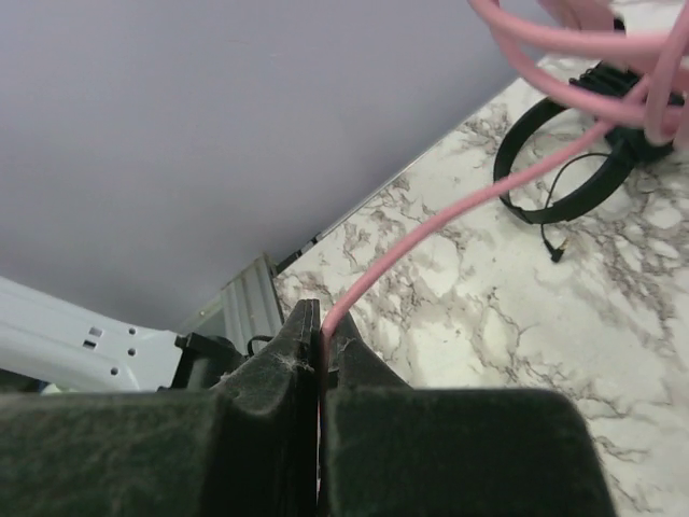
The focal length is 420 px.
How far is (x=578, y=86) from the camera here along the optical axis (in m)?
0.411

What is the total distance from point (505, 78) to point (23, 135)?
2.043 feet

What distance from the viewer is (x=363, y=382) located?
80 millimetres

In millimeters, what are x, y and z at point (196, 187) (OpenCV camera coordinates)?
(-206, -100, 572)

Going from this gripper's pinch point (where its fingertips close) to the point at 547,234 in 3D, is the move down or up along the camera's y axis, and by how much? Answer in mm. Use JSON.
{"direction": "up", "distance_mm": 45}

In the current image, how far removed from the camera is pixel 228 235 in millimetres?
629

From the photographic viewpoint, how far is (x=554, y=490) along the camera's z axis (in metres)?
0.028

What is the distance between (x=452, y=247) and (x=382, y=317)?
4.19 inches

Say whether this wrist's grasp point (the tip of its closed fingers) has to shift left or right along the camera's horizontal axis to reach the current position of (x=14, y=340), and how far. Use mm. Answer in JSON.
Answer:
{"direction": "left", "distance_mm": 219}

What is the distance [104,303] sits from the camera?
0.630 m

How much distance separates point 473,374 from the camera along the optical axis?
359 mm

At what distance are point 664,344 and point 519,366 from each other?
0.327 feet

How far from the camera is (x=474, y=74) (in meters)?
0.592

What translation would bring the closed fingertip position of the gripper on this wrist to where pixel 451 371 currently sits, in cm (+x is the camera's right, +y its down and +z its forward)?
(9.7, 7.7, 22.3)

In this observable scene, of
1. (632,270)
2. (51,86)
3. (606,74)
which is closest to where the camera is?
(632,270)

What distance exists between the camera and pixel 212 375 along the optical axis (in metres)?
0.356

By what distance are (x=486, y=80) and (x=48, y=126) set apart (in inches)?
22.18

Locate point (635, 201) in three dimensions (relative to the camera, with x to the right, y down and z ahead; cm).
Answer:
(25.0, -5.2, 36.2)

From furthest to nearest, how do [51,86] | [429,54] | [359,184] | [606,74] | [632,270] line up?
[359,184]
[429,54]
[51,86]
[606,74]
[632,270]

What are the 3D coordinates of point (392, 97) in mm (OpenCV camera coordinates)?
(61, -225, 577)

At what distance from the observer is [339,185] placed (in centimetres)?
63.0

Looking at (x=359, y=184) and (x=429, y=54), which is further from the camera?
(x=359, y=184)

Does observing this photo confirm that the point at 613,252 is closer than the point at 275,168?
Yes

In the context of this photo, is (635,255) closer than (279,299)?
Yes

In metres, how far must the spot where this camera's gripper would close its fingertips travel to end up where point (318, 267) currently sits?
0.424

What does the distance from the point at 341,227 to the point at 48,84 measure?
375mm

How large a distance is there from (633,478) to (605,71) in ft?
1.492
